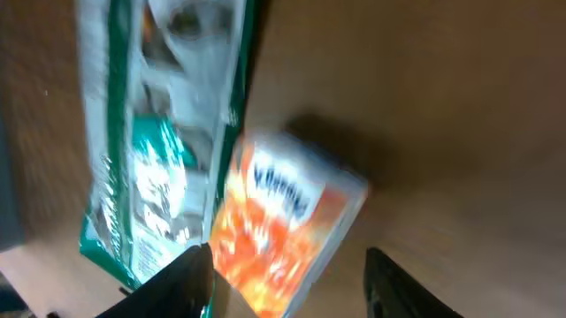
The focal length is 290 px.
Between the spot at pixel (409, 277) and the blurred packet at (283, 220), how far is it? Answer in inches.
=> 2.2in
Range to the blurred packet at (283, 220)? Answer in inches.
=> 4.6in
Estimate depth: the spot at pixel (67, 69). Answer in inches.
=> 9.4in
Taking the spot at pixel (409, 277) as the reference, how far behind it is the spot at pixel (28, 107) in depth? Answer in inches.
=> 8.8in
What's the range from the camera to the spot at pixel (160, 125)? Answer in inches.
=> 6.1in
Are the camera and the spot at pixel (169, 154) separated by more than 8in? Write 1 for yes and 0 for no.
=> 0
